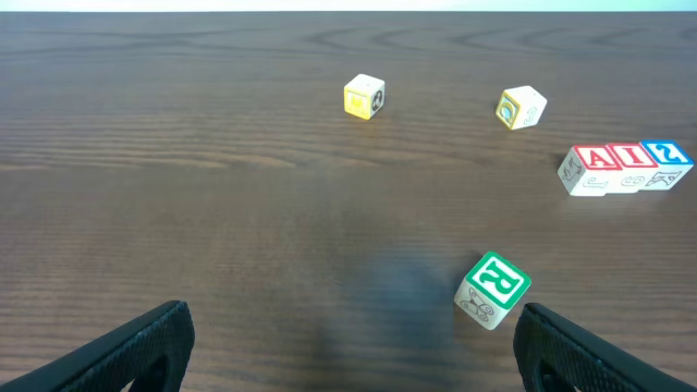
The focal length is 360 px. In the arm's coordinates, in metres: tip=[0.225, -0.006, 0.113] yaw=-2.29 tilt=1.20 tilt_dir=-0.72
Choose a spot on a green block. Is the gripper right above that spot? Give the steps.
Green block: at (502, 282)
Spot straight below the gripper: below the image
Gap right in the image ~ 0.091 m
Gap up in the image ~ 0.063 m
Image right, in the arm's axes = (cos(yaw), sin(yaw)) = (cos(-2.29), sin(-2.29)) = (-0.659, -0.752)
Image up, in the arm's axes = (-sin(yaw), cos(yaw)) = (0.752, -0.659)
Move = gap right * image right + gap up * image up = 0.091 * (-0.659, -0.752) + 0.063 * (0.752, -0.659) = (-0.013, -0.110) m
New position = tip + move = (0.225, -0.006) + (-0.013, -0.110) = (0.212, -0.116) m
Distance to move = sqrt((-0.013)**2 + (-0.110)**2) = 0.111 m
Lined up (within 0.02 m)? 0.111 >= 0.02, so no
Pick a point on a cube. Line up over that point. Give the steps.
Cube: at (364, 90)
Spot straight below the gripper: below the image
Gap right in the image ~ 0.012 m
Gap up in the image ~ 0.266 m
Image right, in the arm's axes = (cos(yaw), sin(yaw)) = (cos(-2.29), sin(-2.29)) = (-0.659, -0.752)
Image up, in the arm's axes = (-sin(yaw), cos(yaw)) = (0.752, -0.659)
Move = gap right * image right + gap up * image up = 0.012 * (-0.659, -0.752) + 0.266 * (0.752, -0.659) = (0.192, -0.184) m
New position = tip + move = (0.225, -0.006) + (0.192, -0.184) = (0.417, -0.190) m
Distance to move = sqrt(0.192**2 + (-0.184)**2) = 0.266 m
Already lined up (within 0.02 m)? 0.266 >= 0.02, so no
